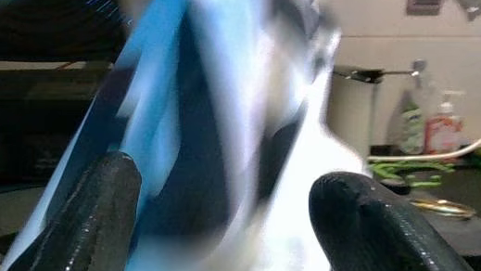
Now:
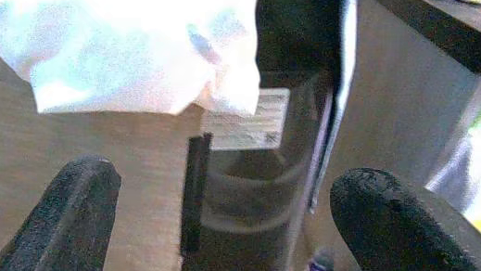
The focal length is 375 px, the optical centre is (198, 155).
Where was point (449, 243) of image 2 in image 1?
on the gripper
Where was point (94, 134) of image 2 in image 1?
out of view
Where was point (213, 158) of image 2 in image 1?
out of view
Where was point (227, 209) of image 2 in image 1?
out of view
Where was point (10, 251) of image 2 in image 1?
on the gripper
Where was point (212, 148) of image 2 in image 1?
out of view
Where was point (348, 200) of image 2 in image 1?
on the gripper
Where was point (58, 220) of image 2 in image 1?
on the gripper
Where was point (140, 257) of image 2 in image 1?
out of view
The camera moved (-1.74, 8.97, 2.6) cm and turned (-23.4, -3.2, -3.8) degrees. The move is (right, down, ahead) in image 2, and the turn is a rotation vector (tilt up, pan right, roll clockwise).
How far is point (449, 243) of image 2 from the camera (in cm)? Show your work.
Same point in image 1: it moves with the camera, so can't triangulate
Estimated depth ≈ 6.5 cm
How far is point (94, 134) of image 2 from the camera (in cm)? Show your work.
Same point in image 1: out of view, so can't triangulate
Estimated depth ≈ 28.1 cm
